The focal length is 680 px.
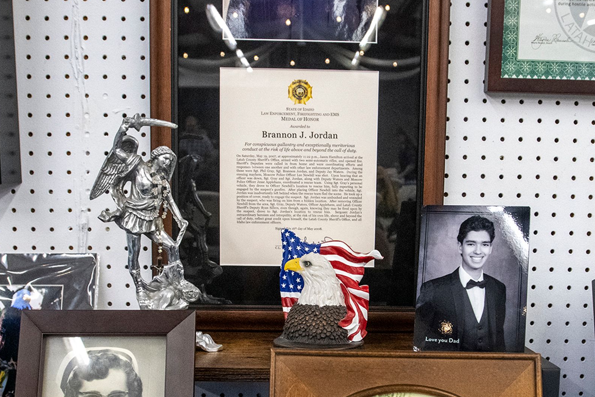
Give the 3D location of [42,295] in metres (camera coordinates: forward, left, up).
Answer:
(1.25, 0.46, -0.18)

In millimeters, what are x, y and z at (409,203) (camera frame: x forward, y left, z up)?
(1262, -211, -14)

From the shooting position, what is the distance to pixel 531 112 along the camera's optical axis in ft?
4.28

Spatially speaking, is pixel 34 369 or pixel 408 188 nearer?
pixel 34 369

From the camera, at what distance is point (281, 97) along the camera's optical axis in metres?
1.27

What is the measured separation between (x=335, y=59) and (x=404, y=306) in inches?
18.5

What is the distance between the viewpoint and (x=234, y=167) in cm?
127

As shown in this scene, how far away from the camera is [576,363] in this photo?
1.30 meters

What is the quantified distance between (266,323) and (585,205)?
2.16ft

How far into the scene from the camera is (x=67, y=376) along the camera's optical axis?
94cm

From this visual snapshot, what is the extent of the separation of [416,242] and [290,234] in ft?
0.92

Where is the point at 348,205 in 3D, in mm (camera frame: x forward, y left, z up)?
(1265, -97, -18)

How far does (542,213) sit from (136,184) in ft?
2.50

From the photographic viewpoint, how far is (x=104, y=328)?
0.95 m

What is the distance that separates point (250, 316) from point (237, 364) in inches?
8.6

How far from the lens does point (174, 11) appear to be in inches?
49.7

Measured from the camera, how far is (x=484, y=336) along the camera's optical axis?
1087 mm

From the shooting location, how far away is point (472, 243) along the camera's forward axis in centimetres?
111

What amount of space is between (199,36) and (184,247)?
379 millimetres

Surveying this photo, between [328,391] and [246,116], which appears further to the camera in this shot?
[246,116]
